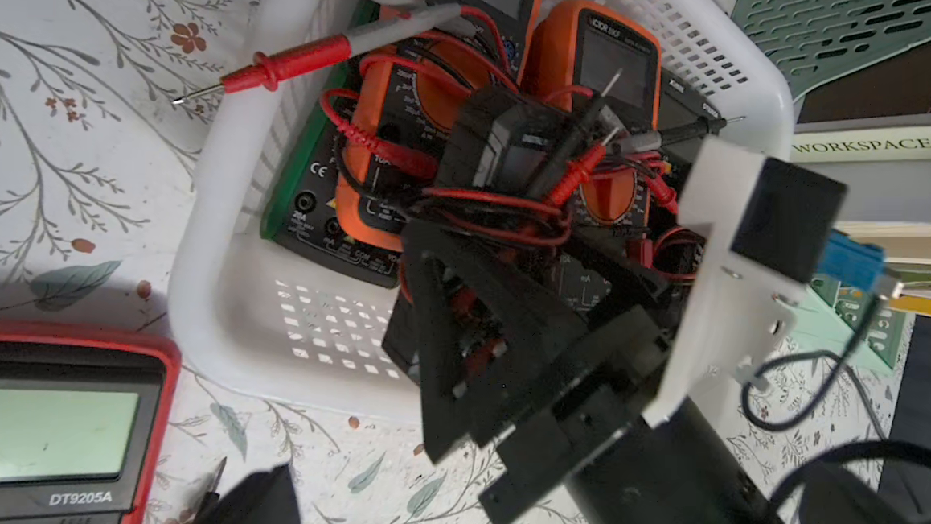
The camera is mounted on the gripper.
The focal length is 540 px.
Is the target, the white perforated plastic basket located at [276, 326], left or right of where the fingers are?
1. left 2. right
1
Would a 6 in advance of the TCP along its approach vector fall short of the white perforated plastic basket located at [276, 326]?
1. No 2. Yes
1
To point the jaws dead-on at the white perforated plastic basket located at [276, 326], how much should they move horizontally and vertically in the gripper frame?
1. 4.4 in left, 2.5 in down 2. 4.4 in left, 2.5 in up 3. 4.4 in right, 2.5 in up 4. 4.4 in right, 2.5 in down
1
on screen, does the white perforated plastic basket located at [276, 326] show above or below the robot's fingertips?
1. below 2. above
2
